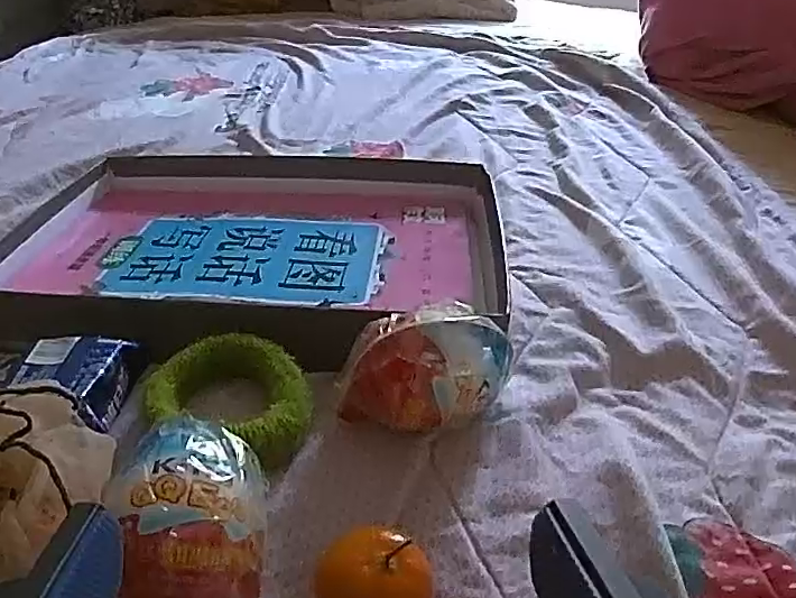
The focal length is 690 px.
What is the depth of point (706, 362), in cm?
31.8
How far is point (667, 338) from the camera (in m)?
0.34
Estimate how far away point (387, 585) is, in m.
0.20
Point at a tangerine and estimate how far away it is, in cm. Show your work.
Position in the image: (371, 586)
Edge pixels: (314, 585), (433, 585)
Apparent size = 433 - 314 = 119 px
Real size ~ 3.8 cm
Depth = focal length * real size / apparent size = 690 * 3.8 / 119 = 22.0 cm
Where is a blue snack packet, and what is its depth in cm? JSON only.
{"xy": [85, 368], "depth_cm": 28.9}
